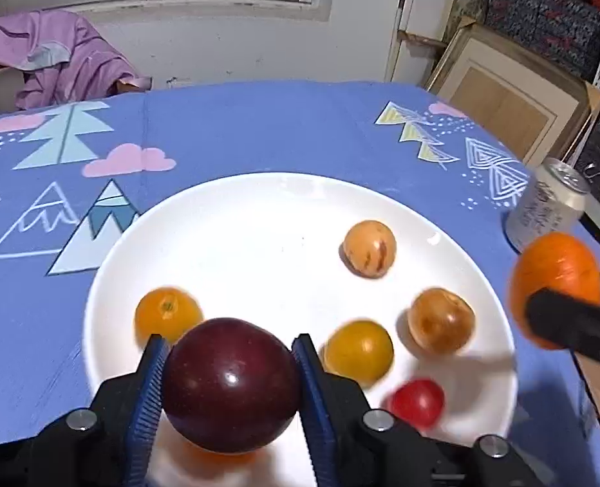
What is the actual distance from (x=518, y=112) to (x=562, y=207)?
3.320 ft

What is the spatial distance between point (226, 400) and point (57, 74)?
959 millimetres

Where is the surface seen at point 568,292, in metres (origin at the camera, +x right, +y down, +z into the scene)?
(0.104, 0.018, 0.125)

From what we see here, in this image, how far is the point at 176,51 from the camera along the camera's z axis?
1132mm

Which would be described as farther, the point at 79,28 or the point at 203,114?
the point at 79,28

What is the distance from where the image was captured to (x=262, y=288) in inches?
10.21

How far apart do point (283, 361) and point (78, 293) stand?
0.621ft

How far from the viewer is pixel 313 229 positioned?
1.000 ft

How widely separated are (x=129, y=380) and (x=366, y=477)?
6.1cm

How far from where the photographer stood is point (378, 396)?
0.215 metres

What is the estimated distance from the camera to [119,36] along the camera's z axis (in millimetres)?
1028

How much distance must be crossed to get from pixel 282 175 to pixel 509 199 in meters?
0.294

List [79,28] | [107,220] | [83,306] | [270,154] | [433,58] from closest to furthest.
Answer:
[83,306], [107,220], [270,154], [79,28], [433,58]

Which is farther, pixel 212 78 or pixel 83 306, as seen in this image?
pixel 212 78

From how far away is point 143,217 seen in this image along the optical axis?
0.789ft

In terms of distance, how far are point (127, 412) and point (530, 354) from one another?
0.975 ft

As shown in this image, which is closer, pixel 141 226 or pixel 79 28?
pixel 141 226

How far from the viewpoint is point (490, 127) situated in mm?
1202

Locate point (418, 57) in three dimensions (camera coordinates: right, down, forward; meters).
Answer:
(0.498, -0.731, 1.418)

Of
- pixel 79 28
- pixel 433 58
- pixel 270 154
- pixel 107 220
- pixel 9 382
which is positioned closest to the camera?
pixel 9 382

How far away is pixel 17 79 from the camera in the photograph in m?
0.890

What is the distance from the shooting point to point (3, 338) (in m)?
0.192

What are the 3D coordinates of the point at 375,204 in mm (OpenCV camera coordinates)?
(60, -30, 309)
